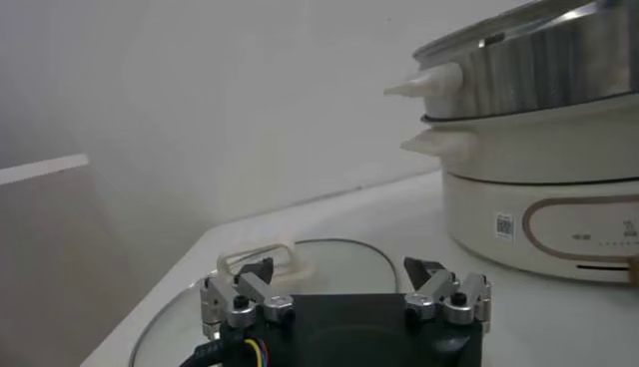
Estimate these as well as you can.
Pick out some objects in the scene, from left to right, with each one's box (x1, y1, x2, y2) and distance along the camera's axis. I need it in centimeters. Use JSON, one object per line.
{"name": "glass pot lid", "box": [130, 238, 399, 367], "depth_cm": 39.9}
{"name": "white electric cooker", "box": [386, 0, 639, 283], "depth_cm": 23.4}

